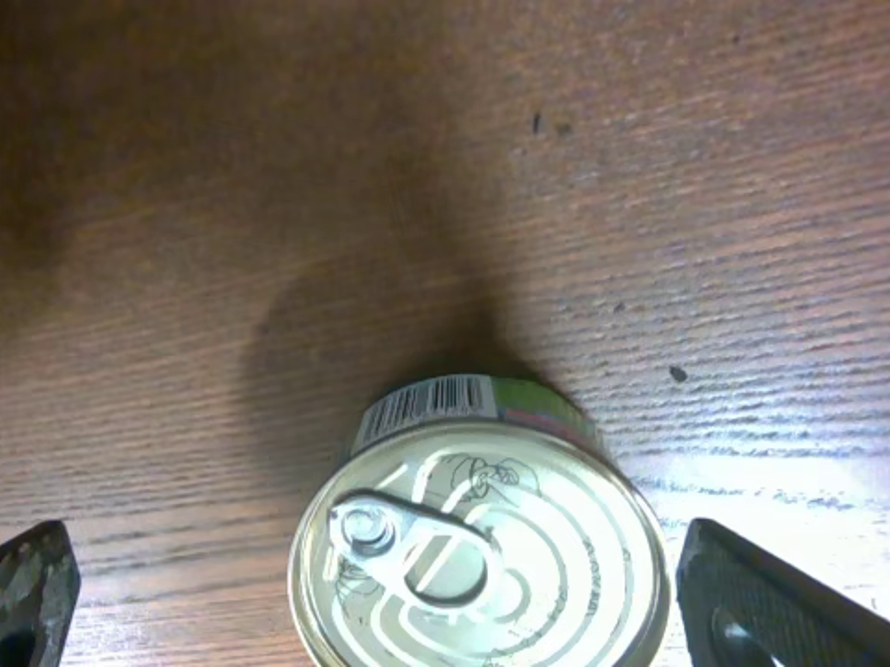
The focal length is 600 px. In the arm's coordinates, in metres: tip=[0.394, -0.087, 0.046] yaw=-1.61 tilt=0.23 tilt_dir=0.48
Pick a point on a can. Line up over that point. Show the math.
Can: pixel (475, 556)
Spot straight below the gripper: (395, 483)
Error right in the image ≈ 0.017 m
Error up in the image ≈ -0.015 m
Image right, in the arm's axes = (cos(yaw), sin(yaw)) = (cos(-1.61), sin(-1.61)) = (-0.039, -0.999)
Image up, in the arm's axes = (-sin(yaw), cos(yaw)) = (0.999, -0.039)
Move = error right × image right + error up × image up = 0.017 × (-0.039, -0.999) + (-0.015) × (0.999, -0.039) = (-0.016, -0.016) m
Goal = tip + move = (0.394, -0.087) + (-0.016, -0.016) = (0.378, -0.103) m
Length of the move = √((-0.016)² + (-0.016)²) = 0.023 m
Lined up to begin with (within 0.02 m)? 0.023 ≥ 0.02, so no
